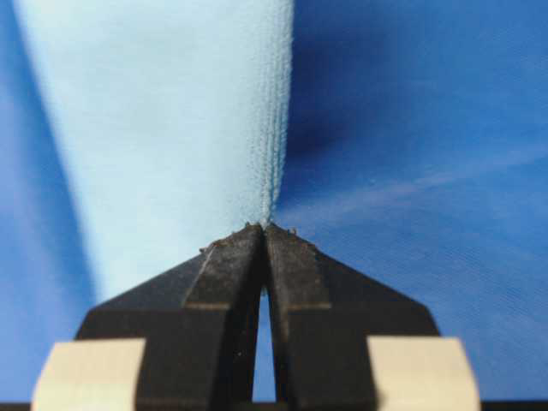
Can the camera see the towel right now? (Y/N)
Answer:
Y.
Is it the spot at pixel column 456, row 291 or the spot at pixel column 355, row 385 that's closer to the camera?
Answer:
The spot at pixel column 355, row 385.
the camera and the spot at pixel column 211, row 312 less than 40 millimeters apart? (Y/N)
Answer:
N.
